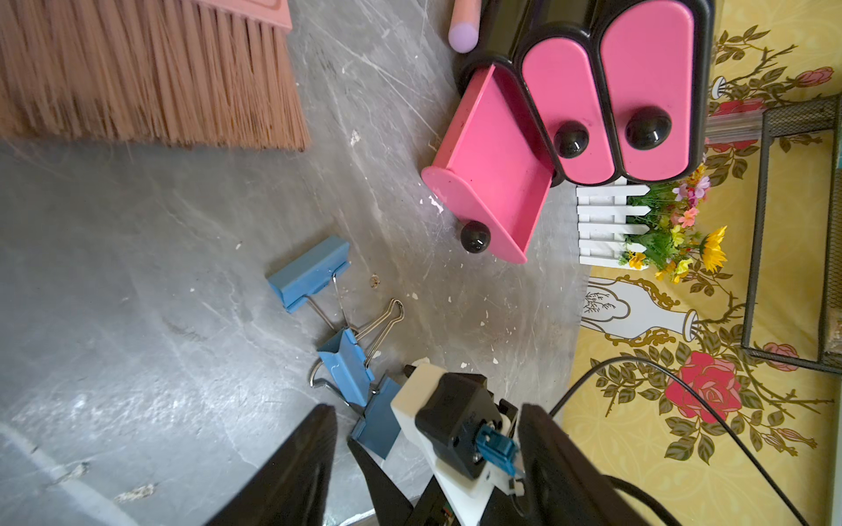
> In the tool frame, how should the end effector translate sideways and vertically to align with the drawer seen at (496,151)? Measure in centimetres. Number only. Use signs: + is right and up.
8.3, 3.7
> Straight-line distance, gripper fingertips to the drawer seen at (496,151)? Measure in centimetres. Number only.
29.8
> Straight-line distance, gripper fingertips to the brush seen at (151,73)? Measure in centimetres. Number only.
17.5
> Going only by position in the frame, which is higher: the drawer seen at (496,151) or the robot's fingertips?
the drawer seen at (496,151)
